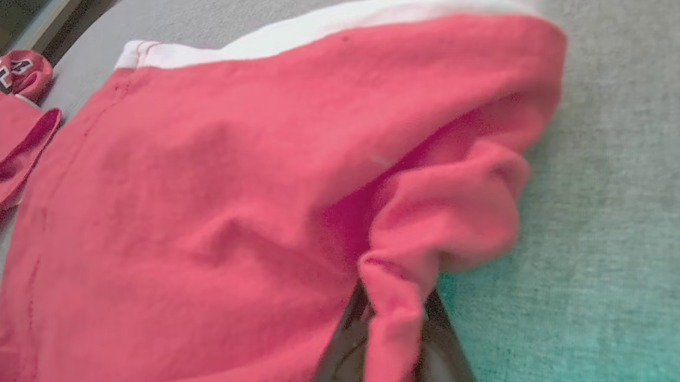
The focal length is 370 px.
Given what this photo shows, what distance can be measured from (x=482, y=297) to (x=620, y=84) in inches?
2.85

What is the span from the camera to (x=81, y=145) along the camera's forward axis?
140 mm

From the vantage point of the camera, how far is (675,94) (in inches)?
3.56

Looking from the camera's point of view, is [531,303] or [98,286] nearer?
[531,303]

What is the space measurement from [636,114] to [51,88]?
0.470 meters

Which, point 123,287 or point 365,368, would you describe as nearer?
point 365,368

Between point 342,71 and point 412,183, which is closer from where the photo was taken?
point 412,183

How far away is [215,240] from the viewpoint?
4.12 inches

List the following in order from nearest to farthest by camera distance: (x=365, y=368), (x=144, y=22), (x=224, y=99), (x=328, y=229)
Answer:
(x=365, y=368), (x=328, y=229), (x=224, y=99), (x=144, y=22)

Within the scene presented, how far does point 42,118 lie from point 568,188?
35.6 cm

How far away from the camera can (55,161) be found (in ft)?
0.467

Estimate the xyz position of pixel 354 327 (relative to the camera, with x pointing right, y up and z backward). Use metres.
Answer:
(0.003, -0.029, -0.075)

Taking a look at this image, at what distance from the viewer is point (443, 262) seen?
0.085 m

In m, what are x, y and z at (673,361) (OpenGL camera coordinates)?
(0.071, -0.036, -0.065)

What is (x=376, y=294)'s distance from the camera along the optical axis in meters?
0.077

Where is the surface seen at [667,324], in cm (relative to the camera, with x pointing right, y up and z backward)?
(7.2, -2.9, -6.9)

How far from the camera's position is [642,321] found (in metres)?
0.071

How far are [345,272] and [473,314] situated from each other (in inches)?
1.41

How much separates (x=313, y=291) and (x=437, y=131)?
5.2 centimetres

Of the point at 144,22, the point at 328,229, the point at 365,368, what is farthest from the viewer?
the point at 144,22

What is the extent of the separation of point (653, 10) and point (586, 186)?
6.3cm

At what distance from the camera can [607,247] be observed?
0.268 ft

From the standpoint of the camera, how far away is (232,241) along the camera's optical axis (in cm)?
10.4
